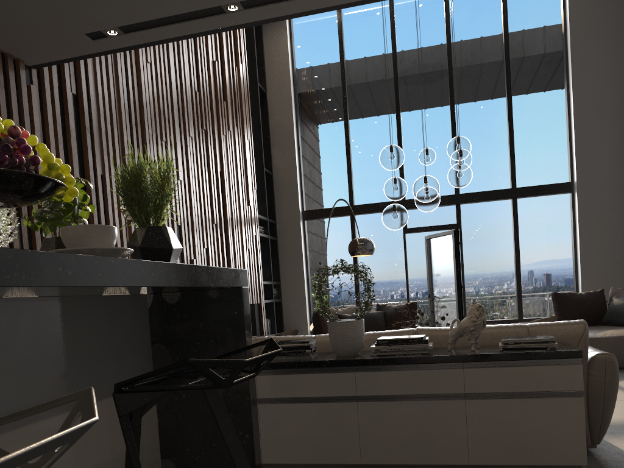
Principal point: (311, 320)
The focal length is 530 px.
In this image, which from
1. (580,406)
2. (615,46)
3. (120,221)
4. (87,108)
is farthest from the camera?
(615,46)

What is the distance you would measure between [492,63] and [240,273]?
8.49m

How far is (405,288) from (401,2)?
4623 mm

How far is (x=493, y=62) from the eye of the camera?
838 centimetres

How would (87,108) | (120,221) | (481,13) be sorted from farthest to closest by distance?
(481,13)
(120,221)
(87,108)

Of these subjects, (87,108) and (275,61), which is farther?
(275,61)

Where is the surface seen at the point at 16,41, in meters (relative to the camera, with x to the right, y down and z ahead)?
(-1.70, -1.62, 3.08)

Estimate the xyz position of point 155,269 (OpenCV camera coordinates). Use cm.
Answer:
(-30, -10, 103)

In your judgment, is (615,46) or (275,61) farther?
(275,61)

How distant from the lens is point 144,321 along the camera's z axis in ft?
5.04

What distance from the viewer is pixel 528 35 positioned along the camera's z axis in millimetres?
8243

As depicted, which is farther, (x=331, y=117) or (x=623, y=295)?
(x=331, y=117)

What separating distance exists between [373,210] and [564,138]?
3.10m

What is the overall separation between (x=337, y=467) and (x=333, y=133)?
7224 mm

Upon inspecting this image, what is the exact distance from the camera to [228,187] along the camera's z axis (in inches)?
260

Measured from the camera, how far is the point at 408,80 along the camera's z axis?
8687 mm

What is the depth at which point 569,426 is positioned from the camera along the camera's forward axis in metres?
2.70

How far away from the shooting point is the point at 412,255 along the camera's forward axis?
84.9 ft

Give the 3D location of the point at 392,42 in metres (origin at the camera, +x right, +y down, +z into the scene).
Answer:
(1.29, -4.49, 8.61)

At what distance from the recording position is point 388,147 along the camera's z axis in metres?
5.02

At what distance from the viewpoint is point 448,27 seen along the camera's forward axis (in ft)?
27.5

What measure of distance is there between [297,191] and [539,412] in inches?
272

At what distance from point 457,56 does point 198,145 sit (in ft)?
16.5
